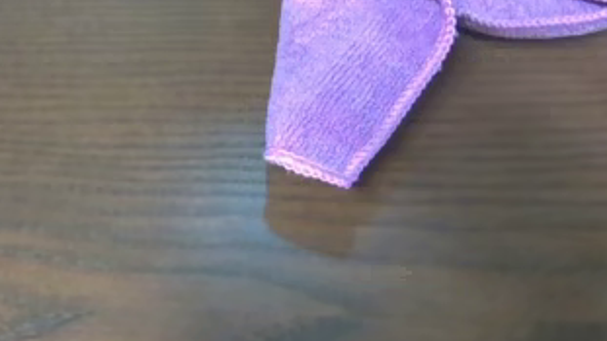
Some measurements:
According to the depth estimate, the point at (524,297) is 197 mm from the camera.
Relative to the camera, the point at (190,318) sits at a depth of 185 mm.
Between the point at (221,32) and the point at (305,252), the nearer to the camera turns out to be the point at (305,252).
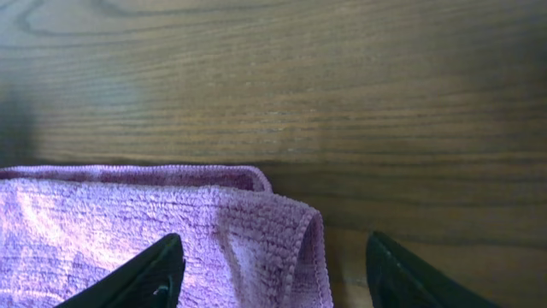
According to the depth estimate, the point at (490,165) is 124 mm from the camera.
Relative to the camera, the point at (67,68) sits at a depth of 245 mm.
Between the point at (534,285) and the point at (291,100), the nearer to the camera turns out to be the point at (534,285).
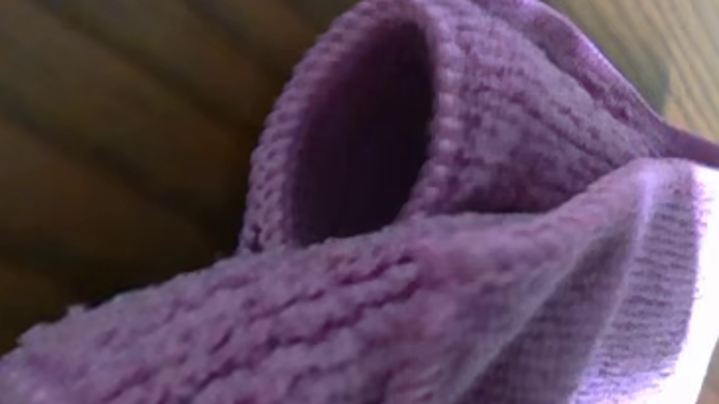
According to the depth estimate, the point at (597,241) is 76 mm from the camera.
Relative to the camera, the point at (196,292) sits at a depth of 64 mm.
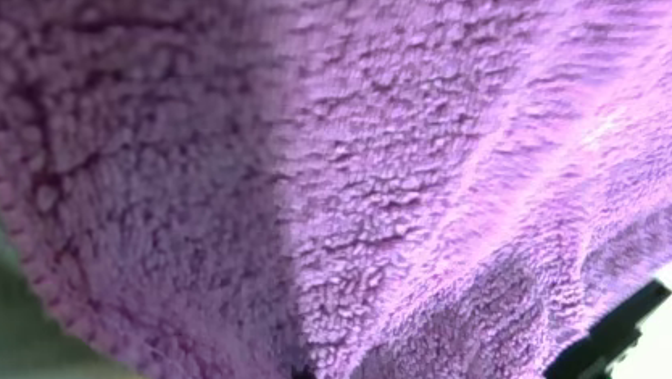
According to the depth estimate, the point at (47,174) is 63 mm from the camera.
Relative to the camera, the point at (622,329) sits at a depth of 479 mm.
